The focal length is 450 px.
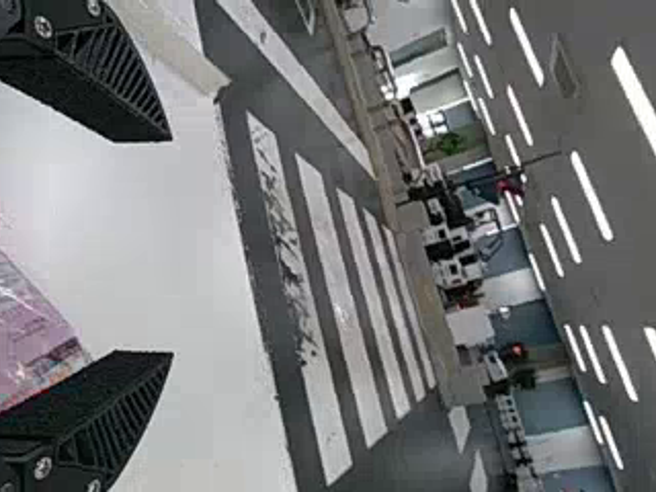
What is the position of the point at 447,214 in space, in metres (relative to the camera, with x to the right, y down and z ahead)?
(2.650, -0.706, 9.861)

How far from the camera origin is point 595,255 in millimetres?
6653

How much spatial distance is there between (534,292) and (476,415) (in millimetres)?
5737

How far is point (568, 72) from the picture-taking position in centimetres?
493.5

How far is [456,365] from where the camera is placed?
7.252 metres

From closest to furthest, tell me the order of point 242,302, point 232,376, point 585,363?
point 232,376
point 242,302
point 585,363

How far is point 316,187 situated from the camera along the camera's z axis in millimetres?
3775

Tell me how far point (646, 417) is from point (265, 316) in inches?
283.68

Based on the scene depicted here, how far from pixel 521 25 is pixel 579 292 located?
199.18 inches

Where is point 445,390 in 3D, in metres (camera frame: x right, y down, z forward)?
(1.646, 2.022, 6.225)

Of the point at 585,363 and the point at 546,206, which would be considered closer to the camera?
the point at 546,206

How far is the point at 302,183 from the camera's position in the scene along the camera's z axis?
11.365 feet

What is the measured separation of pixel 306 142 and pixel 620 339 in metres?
5.995

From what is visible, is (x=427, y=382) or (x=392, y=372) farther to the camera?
(x=427, y=382)

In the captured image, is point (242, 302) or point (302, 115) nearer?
point (242, 302)

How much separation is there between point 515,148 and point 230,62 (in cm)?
861.7

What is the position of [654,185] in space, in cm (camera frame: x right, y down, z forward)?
(289.4, -53.7, 391.4)

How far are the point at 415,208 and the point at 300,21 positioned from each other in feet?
10.198

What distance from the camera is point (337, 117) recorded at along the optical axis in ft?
18.069

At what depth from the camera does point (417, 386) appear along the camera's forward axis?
16.231 ft

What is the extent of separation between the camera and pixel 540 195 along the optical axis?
9.192m

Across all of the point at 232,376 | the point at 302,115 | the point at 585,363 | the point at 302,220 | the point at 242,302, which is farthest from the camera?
the point at 585,363

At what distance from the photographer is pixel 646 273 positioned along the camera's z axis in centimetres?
483.5
